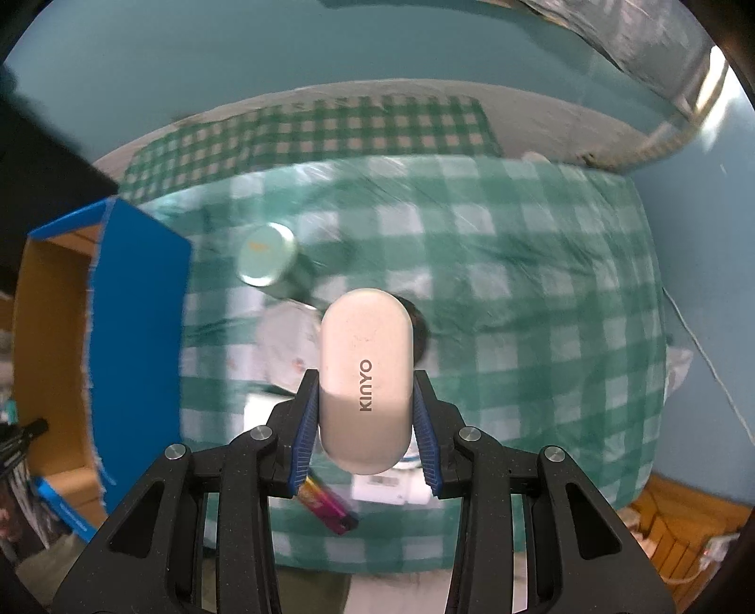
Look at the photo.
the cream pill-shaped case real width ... 3.4 cm
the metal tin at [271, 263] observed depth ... 17.1 cm
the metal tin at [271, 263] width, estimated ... 4.0 cm
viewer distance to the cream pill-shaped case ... 9.9 cm
